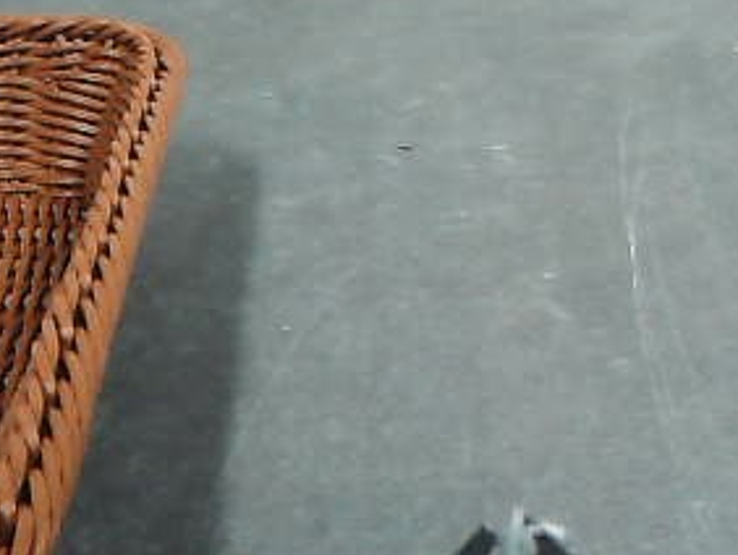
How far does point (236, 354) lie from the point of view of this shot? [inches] about 14.7 in
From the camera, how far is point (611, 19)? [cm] about 65.0 cm
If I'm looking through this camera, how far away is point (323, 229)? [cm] about 44.2 cm
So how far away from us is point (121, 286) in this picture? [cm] about 30.0 cm
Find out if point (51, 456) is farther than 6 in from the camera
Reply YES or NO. YES
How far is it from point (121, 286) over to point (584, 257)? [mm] about 187 mm
